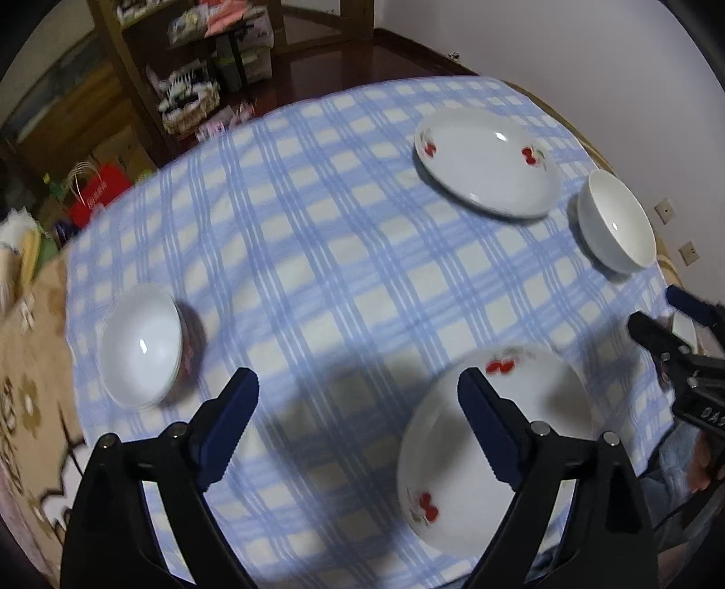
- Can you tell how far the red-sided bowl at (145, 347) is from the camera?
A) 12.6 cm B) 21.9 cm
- B
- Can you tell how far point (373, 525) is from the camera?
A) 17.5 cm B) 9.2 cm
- A
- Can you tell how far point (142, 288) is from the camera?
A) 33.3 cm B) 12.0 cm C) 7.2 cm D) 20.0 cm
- D
